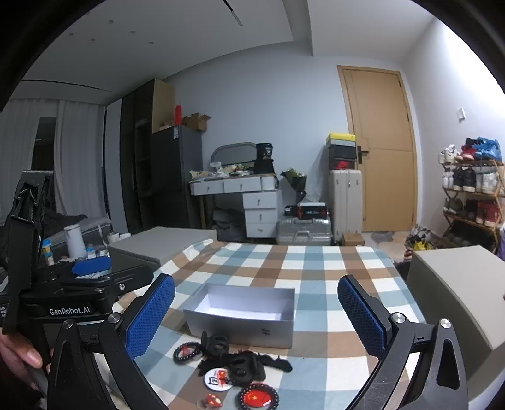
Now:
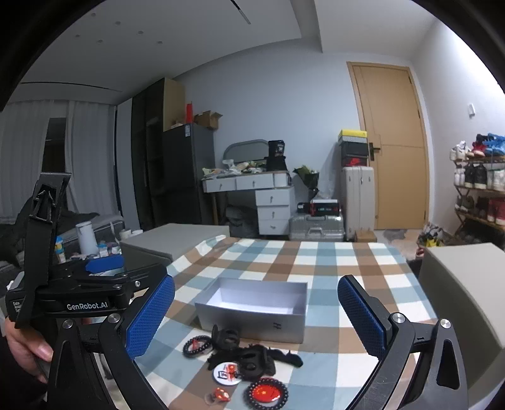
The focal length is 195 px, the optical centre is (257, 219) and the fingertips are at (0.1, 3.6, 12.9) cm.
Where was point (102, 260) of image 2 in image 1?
[88, 262]
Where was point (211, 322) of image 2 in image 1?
[200, 329]
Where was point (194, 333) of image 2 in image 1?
[183, 339]
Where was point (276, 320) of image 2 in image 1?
[265, 326]
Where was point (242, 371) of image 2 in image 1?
[232, 377]
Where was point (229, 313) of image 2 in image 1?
[218, 319]
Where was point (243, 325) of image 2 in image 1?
[231, 331]
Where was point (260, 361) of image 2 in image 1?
[250, 367]
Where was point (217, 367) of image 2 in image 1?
[208, 373]
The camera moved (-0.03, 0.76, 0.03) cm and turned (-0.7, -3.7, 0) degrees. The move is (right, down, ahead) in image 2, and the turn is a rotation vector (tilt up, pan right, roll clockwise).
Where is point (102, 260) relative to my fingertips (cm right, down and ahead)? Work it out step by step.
Match in image 1: (88, 262)
Lens distortion: too large to triangulate
Depth ≈ 18.5 cm
Right of the camera ≈ -19.7 cm
Down from the camera ≈ 5.2 cm
From the fingertips = (right, down, depth) - fingertips = (-19.7, 5.2, 18.5) - (0.1, 3.6, 12.9) = (-19.8, 1.6, 5.6) cm
Between the fingers? no
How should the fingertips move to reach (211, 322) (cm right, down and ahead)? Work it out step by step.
Match in image 1: (200, 329)
Lens distortion: too large to triangulate
Depth ≈ 30.1 cm
Right of the camera ≈ -8.1 cm
Down from the camera ≈ 18.2 cm
From the fingertips = (right, down, depth) - fingertips = (-8.1, 18.2, 30.1) - (0.1, 3.6, 12.9) = (-8.2, 14.6, 17.2) cm
Between the fingers? no
